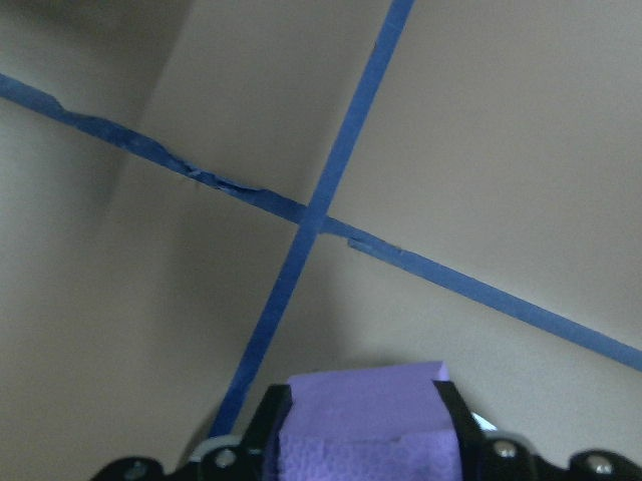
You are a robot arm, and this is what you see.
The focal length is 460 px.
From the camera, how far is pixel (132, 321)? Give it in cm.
22.0 centimetres.
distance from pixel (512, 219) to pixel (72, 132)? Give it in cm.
21.0 centimetres.
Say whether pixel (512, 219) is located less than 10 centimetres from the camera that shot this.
Nope.
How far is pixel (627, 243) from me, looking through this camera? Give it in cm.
22.4 centimetres.
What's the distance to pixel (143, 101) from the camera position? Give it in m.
0.215 metres.
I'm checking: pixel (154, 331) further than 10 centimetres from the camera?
Yep.
